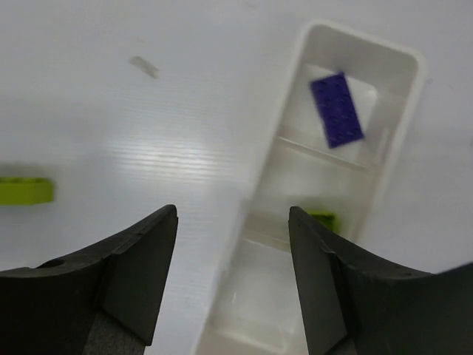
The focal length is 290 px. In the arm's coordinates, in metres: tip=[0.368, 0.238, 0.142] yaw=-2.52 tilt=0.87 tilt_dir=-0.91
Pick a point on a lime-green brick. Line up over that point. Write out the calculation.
Lime-green brick: pixel (17, 190)
Spot straight below the gripper: (243, 195)
Gap right in the image ≈ -0.196 m
Gap up in the image ≈ 0.005 m
Image right, in the arm's axes = (cos(yaw), sin(yaw)) = (cos(-2.52), sin(-2.52)) = (-0.813, -0.582)
Image up, in the arm's axes = (-sin(yaw), cos(yaw)) = (0.582, -0.813)
Move = gap right × image right + gap up × image up = -0.196 × (-0.813, -0.582) + 0.005 × (0.582, -0.813) = (0.162, 0.110) m
New position = tip + move = (0.368, 0.238) + (0.162, 0.110) = (0.530, 0.348) m
Length of the move = √(0.162² + 0.110²) = 0.196 m
Lined up before the move (within 0.02 m)? 0.196 ≥ 0.02, so no
